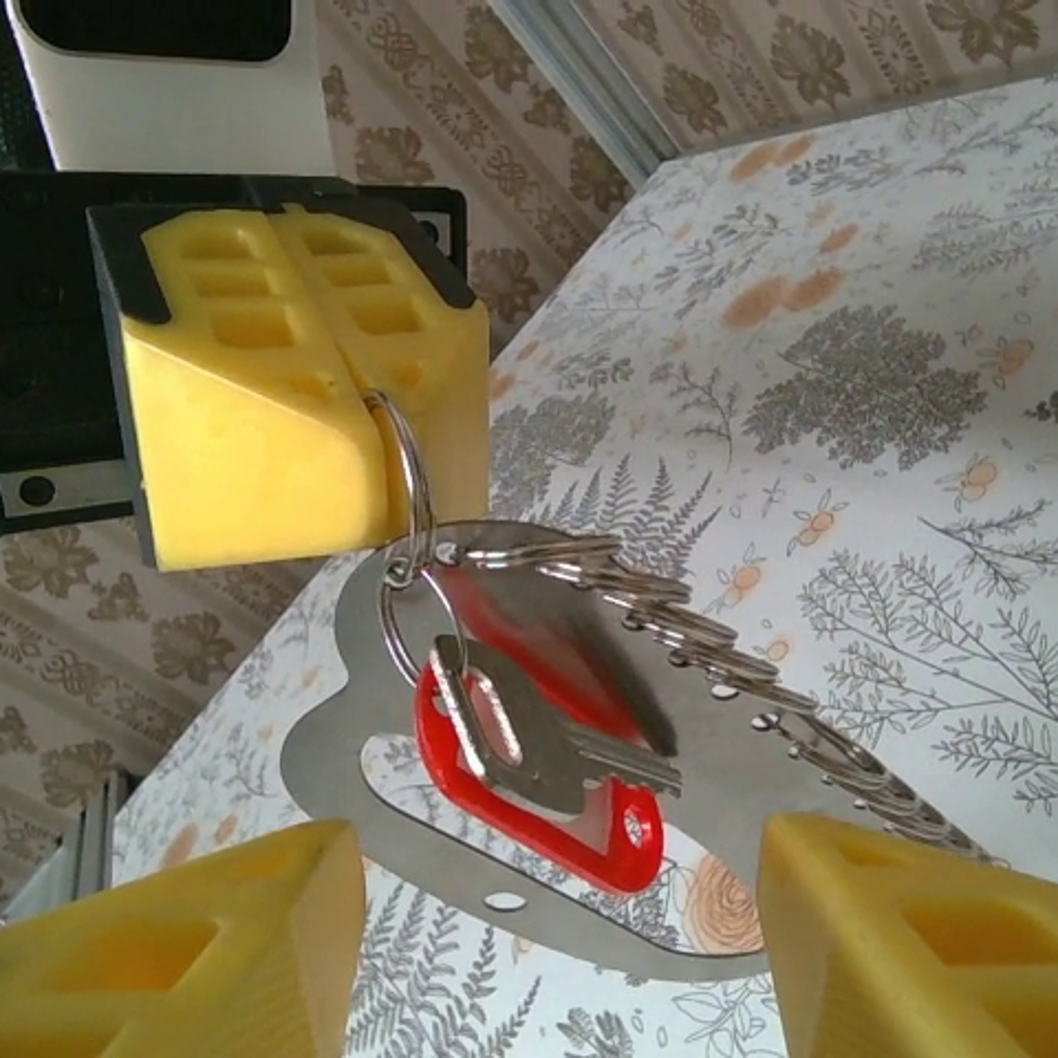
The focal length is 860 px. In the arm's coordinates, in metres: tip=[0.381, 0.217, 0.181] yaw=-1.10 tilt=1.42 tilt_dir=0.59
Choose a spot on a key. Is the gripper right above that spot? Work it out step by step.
Key: pixel (534, 761)
Spot straight below the gripper: below the image
Error right in the image ≈ -0.010 m
Error up in the image ≈ 0.023 m
Image right, in the arm's axes = (cos(yaw), sin(yaw)) = (cos(-1.10), sin(-1.10)) = (0.454, -0.891)
Image up, in the arm's axes = (-sin(yaw), cos(yaw)) = (0.891, 0.454)
Move = error right × image right + error up × image up = -0.010 × (0.454, -0.891) + 0.023 × (0.891, 0.454) = (0.016, 0.019) m
New position = tip + move = (0.381, 0.217) + (0.016, 0.019) = (0.397, 0.236) m
Distance to move = √(0.016² + 0.019²) = 0.025 m
Lined up (within 0.02 m)? 0.025 ≥ 0.02, so no
